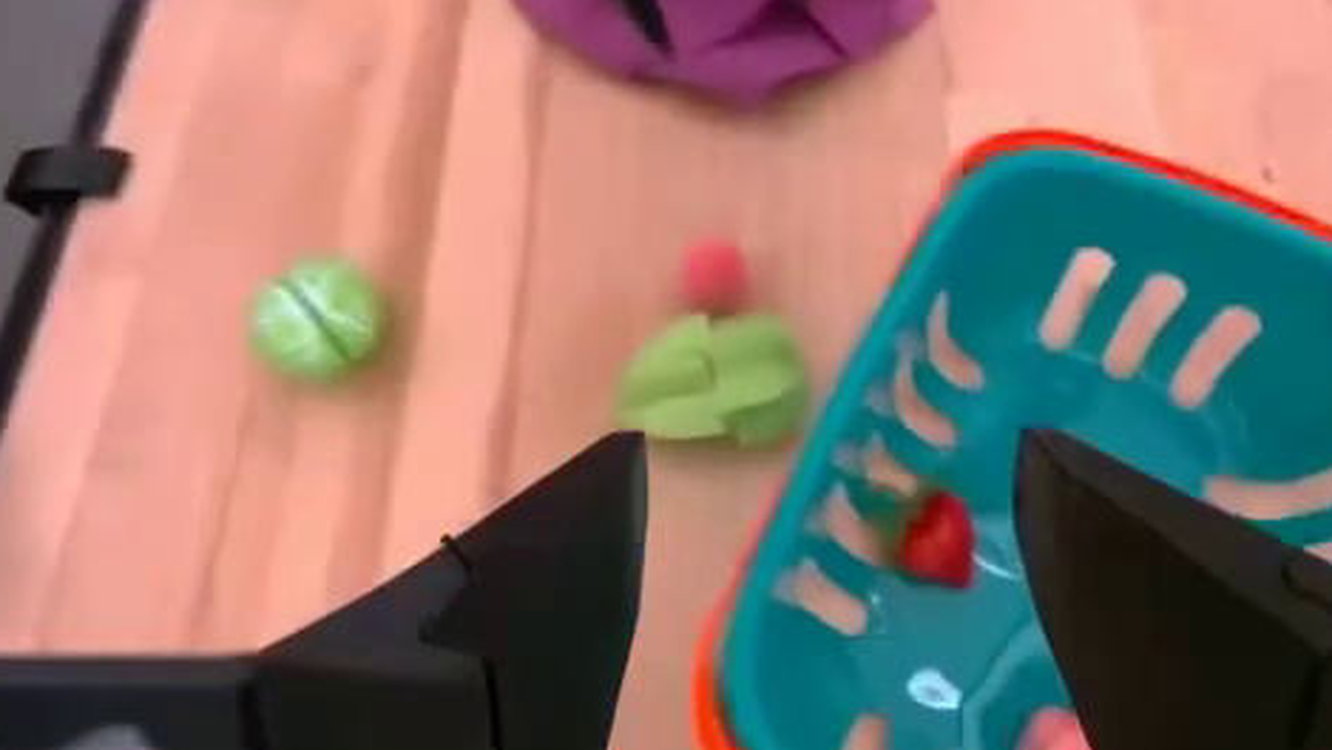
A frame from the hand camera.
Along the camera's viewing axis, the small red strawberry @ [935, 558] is 32 centimeters out.
